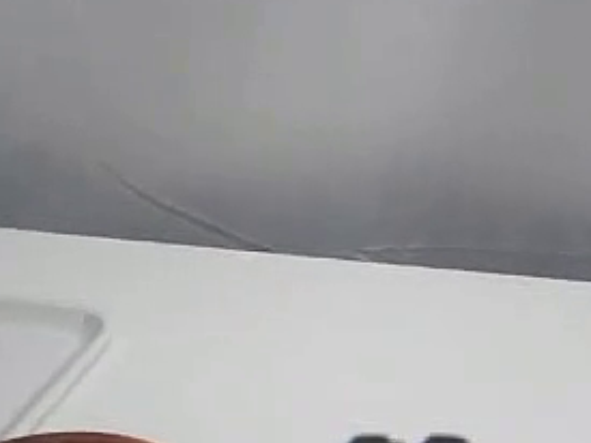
Determine whether point [351, 431] is positioned farther from the camera than point [469, 18]. Write 1 for yes and 0 for no.

0

How far is point [198, 24] away from point [211, 112]?

~2.6 inches

What's the length of the vector from point [415, 213] to point [519, 315]?

~6.5 inches

